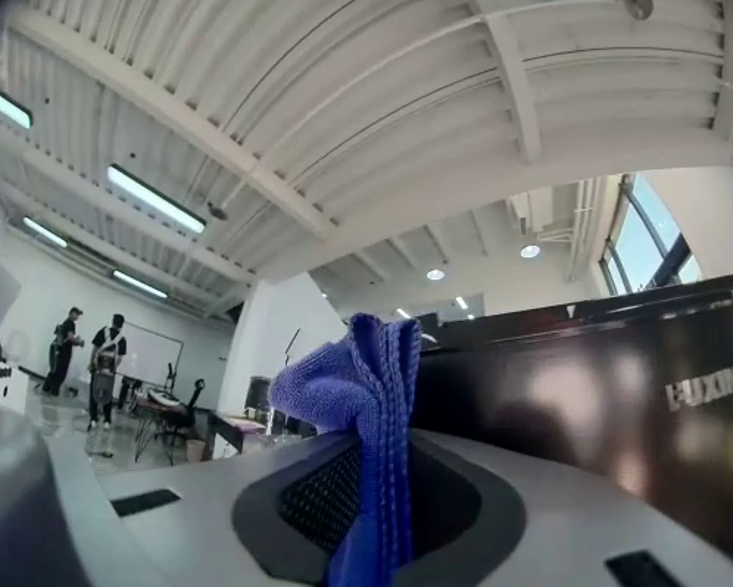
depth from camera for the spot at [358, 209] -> about 2.18 m
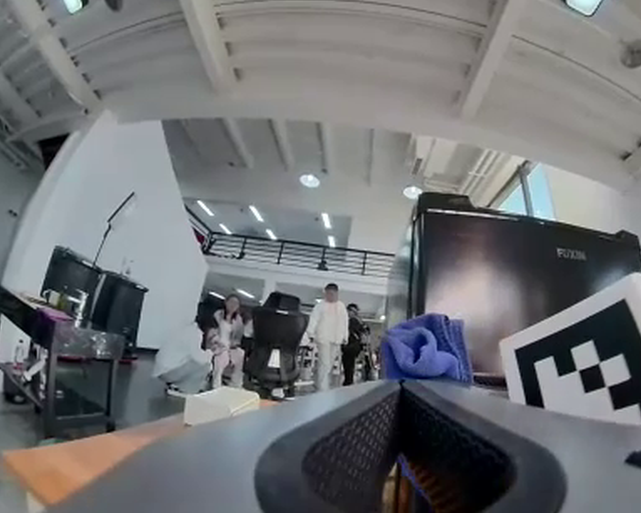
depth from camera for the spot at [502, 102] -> about 1.49 m
